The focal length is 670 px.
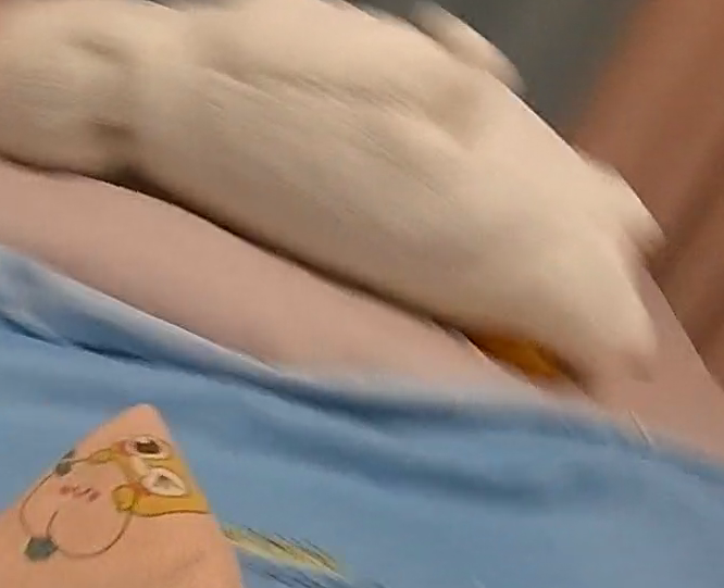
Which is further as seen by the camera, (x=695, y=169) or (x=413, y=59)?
(x=695, y=169)

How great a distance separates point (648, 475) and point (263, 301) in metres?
0.30

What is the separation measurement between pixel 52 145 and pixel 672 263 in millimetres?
1120

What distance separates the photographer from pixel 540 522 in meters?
0.40

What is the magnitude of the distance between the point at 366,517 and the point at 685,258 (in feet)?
3.46

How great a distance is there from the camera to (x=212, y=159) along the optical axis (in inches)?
14.81

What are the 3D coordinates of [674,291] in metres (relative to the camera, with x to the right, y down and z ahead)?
(0.601, -0.034, 1.207)

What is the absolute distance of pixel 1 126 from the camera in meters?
0.36

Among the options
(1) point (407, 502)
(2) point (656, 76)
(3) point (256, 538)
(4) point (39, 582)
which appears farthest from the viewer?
(2) point (656, 76)

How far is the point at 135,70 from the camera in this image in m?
0.35

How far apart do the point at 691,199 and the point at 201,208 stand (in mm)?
1023

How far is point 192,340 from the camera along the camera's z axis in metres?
0.36

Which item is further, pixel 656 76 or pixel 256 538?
pixel 656 76

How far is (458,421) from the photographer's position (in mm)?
410

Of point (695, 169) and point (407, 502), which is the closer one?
point (407, 502)

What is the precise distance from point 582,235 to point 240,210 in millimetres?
229

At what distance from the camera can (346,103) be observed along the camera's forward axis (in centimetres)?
36.6

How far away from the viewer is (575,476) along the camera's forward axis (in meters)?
0.42

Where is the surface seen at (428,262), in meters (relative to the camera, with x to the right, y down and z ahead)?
(0.040, -0.020, 0.407)

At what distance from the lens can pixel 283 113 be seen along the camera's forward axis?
36.3 centimetres

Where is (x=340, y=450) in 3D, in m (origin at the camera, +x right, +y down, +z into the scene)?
(-0.011, 0.085, 0.358)

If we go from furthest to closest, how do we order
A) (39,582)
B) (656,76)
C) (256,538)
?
(656,76) → (256,538) → (39,582)

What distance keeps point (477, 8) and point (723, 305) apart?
74.2 centimetres
